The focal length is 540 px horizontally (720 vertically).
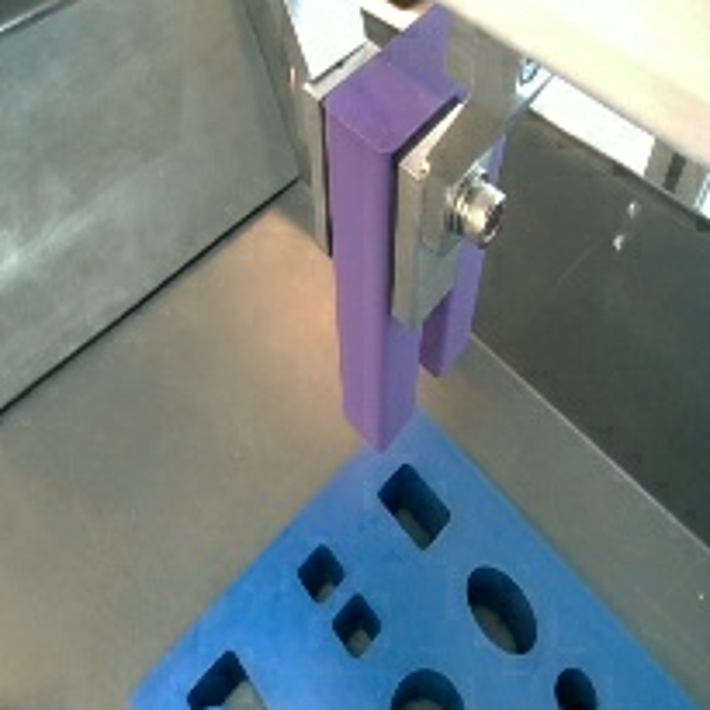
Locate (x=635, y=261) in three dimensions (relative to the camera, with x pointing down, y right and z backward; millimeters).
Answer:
(-46, 185, -355)

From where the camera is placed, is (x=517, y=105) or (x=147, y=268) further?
(x=147, y=268)

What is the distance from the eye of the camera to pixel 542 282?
0.416 meters

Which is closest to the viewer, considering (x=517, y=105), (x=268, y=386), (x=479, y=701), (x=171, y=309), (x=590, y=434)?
(x=517, y=105)

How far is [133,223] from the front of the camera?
50.9cm

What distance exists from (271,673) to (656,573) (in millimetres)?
269

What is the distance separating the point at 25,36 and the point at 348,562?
42.2 cm

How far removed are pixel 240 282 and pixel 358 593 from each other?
0.923ft

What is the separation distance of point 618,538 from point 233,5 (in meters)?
0.510

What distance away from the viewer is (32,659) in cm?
36.1

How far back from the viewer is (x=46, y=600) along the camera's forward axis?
0.380 m

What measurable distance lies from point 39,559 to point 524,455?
1.223 feet

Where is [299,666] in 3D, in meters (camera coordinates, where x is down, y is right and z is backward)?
(0.135, -0.032, -0.307)

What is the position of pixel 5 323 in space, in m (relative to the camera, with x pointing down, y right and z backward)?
(-0.020, -0.298, -0.457)

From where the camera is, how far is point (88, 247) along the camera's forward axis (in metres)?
0.489

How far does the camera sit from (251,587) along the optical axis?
330 mm

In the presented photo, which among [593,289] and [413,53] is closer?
[413,53]

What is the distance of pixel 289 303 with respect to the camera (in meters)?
0.511

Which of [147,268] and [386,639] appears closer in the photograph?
[386,639]

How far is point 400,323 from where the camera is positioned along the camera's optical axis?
156mm

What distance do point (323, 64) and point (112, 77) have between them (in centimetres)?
44.7

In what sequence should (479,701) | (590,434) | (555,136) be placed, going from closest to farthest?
(479,701) < (555,136) < (590,434)

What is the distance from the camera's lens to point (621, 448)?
409 millimetres
